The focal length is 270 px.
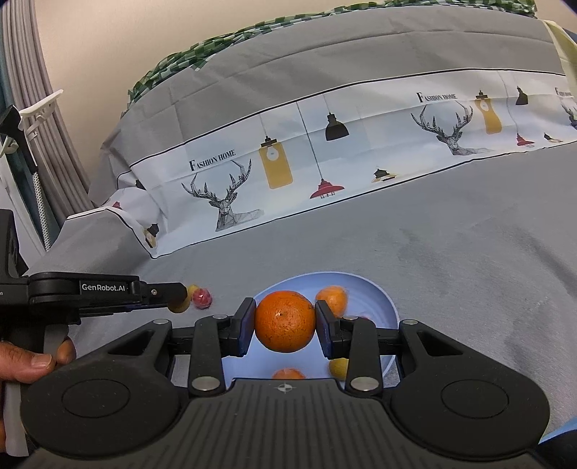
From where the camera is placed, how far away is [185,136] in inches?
25.88

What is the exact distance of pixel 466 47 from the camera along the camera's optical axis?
0.471m

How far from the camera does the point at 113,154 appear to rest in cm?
70.1

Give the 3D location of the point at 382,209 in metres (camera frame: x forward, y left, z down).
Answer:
(0.468, -0.176, -0.058)

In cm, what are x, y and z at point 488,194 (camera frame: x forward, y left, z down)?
(38.2, -36.7, -8.6)

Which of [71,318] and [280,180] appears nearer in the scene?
[71,318]

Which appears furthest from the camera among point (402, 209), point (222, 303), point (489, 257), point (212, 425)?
point (402, 209)

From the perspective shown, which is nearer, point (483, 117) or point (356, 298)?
point (356, 298)

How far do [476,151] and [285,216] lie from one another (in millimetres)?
514

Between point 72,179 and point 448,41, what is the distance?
1.414 m

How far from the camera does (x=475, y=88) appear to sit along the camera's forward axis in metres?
0.508

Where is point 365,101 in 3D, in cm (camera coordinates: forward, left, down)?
(57.6, -19.5, -34.3)

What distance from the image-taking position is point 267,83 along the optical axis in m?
0.596

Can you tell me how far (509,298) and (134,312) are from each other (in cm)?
58.9

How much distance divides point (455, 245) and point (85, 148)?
127.4 centimetres

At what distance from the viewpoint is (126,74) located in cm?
72.1

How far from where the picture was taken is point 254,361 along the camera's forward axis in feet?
0.928

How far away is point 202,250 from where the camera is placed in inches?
22.39

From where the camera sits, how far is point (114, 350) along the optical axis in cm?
6.6

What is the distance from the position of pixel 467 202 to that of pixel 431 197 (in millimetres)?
73

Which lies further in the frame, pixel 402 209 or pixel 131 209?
pixel 131 209

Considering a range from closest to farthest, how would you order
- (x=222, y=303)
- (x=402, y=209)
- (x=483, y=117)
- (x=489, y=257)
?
(x=489, y=257) < (x=222, y=303) < (x=402, y=209) < (x=483, y=117)

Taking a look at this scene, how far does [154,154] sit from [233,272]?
0.443 meters
